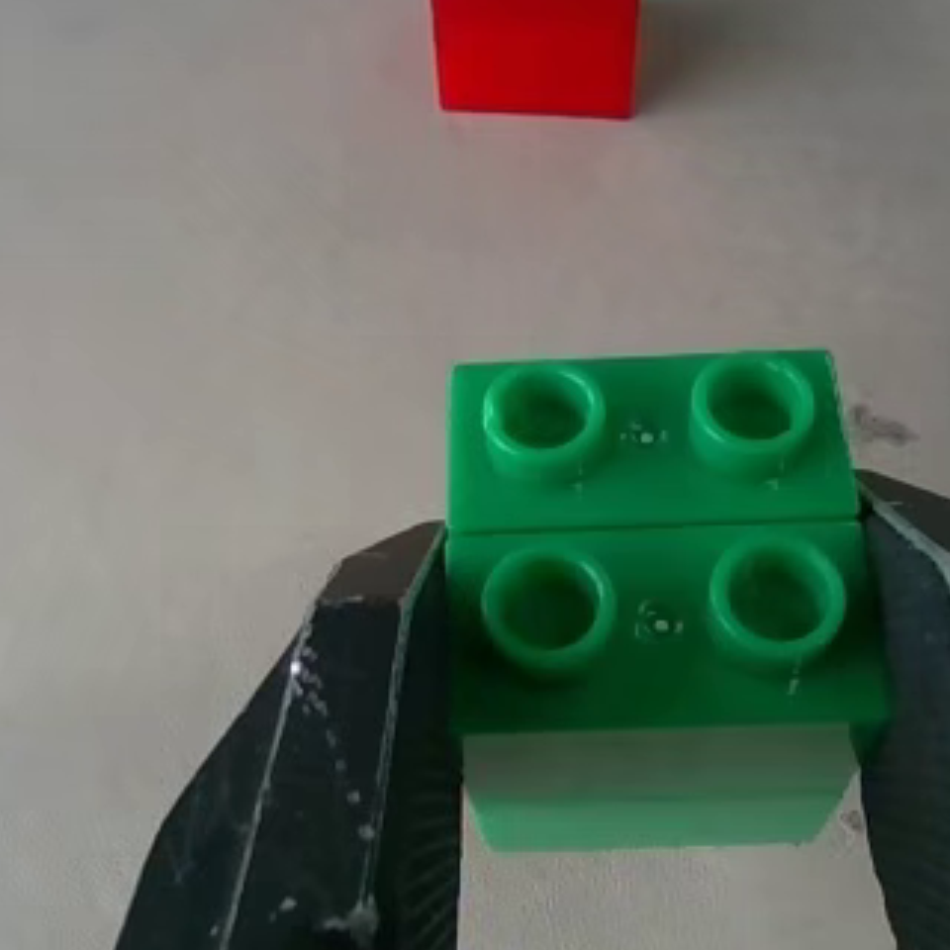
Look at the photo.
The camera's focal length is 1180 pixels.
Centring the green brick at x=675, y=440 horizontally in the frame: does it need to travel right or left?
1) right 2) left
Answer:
2)
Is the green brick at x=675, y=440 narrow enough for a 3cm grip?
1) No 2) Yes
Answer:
2)
